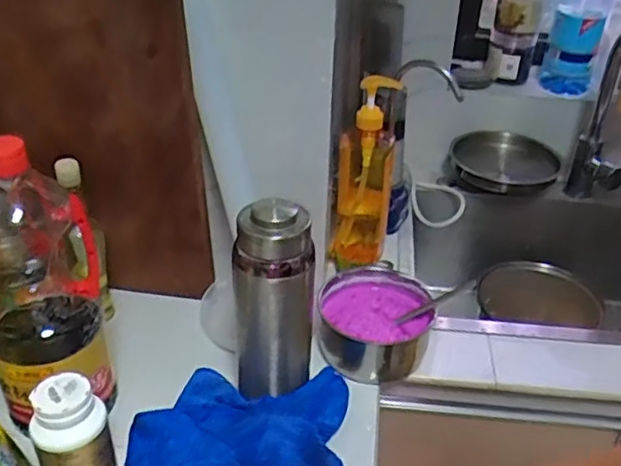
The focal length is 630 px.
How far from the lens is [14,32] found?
634 millimetres

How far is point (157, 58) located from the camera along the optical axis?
62.8cm

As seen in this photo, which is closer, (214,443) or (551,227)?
(214,443)

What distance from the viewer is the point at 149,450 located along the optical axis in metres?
0.61

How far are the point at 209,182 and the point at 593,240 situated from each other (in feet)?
2.69

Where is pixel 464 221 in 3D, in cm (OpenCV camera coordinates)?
(29.2, -2.1, 117.5)

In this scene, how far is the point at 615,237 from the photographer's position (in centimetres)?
119.2

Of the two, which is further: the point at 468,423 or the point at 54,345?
the point at 468,423

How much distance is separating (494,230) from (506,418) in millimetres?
477

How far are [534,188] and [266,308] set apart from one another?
0.65 meters

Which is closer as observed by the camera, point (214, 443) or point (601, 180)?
point (214, 443)

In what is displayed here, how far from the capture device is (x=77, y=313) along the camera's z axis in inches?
23.80

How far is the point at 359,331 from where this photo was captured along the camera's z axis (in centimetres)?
73.4

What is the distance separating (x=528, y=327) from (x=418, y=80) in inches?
19.39

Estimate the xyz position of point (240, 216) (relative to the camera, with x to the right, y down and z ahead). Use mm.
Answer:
(-64, -15, 585)

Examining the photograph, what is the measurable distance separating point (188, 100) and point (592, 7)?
866 mm

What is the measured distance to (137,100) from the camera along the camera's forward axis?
2.178ft

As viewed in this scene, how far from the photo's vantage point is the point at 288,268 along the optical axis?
0.59 metres

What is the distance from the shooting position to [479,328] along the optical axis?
2.659ft

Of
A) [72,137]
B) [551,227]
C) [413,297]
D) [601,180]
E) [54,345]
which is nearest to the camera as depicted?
[54,345]

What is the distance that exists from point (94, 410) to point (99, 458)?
0.160ft

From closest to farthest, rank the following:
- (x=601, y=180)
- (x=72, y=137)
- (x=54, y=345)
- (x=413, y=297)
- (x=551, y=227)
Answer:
1. (x=54, y=345)
2. (x=72, y=137)
3. (x=413, y=297)
4. (x=601, y=180)
5. (x=551, y=227)

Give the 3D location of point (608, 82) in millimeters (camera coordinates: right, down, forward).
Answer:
(535, -270, 1101)
